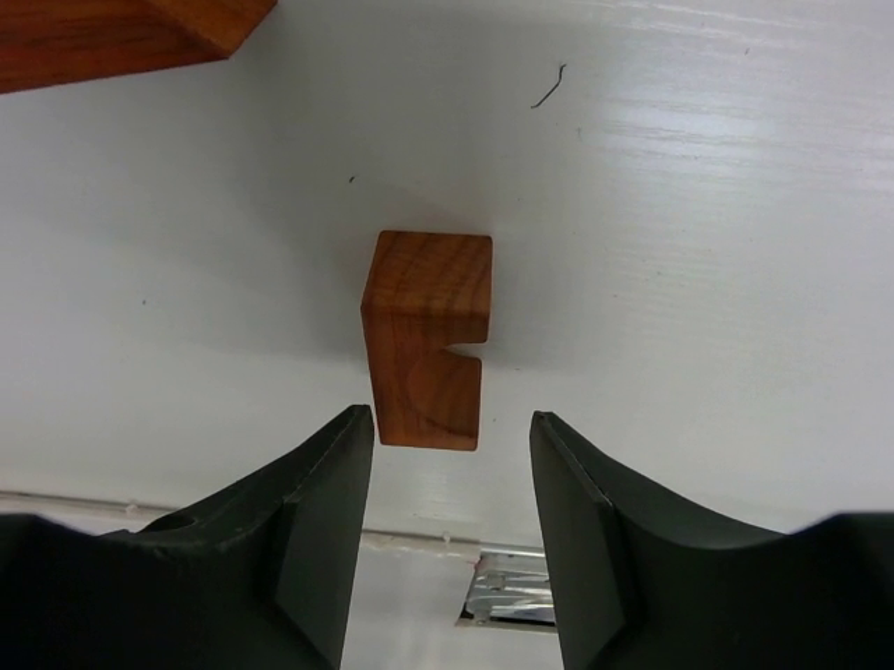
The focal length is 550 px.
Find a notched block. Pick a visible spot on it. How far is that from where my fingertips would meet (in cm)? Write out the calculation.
Where the fingertips would meet: at (446, 421), depth ≈ 14.9 cm
Notched block: at (426, 342), depth ≈ 13.2 cm
Forward = object depth - fingertip depth = 13.2 - 14.9 = -1.7 cm
Right of the fingertips ≈ -0.4 cm
Down from the fingertips ≈ -2.1 cm
Total distance = √(forward² + right² + down²) = √((-1.7)² + (-0.4)² + (-2.1)²) = 2.7 cm
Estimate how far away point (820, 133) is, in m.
0.117
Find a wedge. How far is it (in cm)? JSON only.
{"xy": [113, 34], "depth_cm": 8.3}
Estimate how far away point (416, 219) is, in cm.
14.0
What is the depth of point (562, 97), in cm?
11.5
